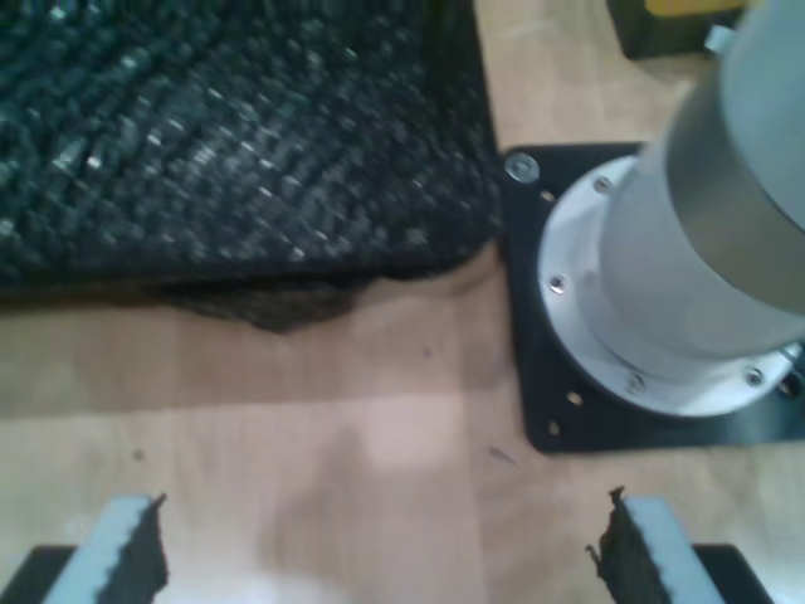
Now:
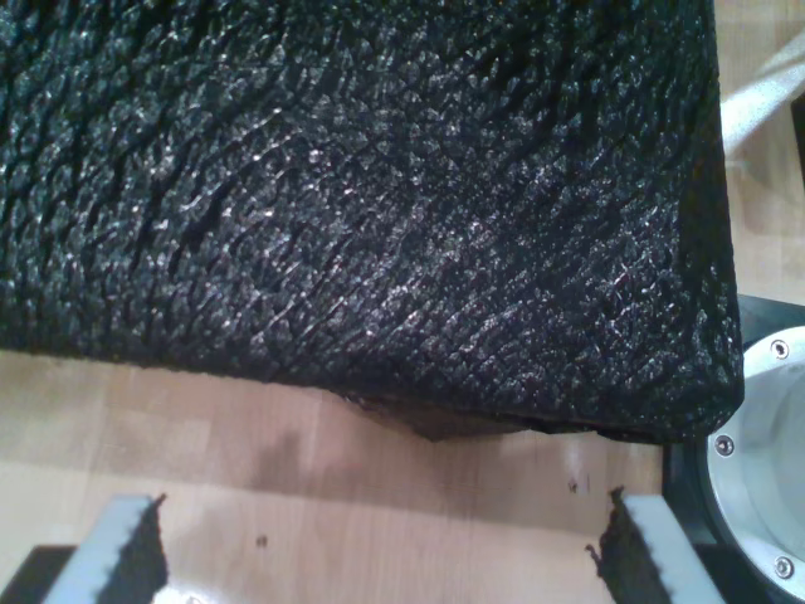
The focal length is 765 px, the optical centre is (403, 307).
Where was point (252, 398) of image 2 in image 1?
[109, 333]
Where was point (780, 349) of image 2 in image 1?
[604, 185]
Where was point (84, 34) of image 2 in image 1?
out of view
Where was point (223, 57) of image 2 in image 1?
out of view
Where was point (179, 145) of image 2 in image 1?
out of view
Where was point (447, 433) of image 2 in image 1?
[283, 322]
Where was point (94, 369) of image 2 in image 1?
out of view
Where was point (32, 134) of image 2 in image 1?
out of view
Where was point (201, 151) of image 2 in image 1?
out of view
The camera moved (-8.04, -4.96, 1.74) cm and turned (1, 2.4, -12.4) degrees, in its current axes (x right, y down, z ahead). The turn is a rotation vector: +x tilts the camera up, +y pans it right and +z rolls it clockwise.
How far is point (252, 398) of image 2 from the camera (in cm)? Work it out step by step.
In image 1: (109, 333)
Lens distortion: small
Without the rotation = (109, 333) rotated by (-1, -2.4, 12.4) degrees = (72, 278)
Shift in x = 72 - 252 = -180 px
Pixels from centre = 72 - 403 = -331 px
Depth = (focal length * move right - pixels from centre * move ahead) / shift = (765 * (-8.04) - (-331) * 1.74) / (-180) = (-6150.6 - (-575.94)) / (-180) = -5574.66 / (-180) = 31.0 cm
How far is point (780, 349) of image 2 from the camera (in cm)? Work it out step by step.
In image 1: (604, 185)
Lens distortion: small
Without the rotation = (604, 185) rotated by (-1, -2.4, 12.4) degrees = (590, 242)
Shift in x = 590 - 780 = -190 px
Pixels from centre = 590 - 403 = 187 px
Depth = (focal length * move right - pixels from centre * move ahead) / shift = (765 * (-8.04) - 187 * 1.74) / (-190) = (-6150.6 - 325.38) / (-190) = -6475.98 / (-190) = 34.1 cm
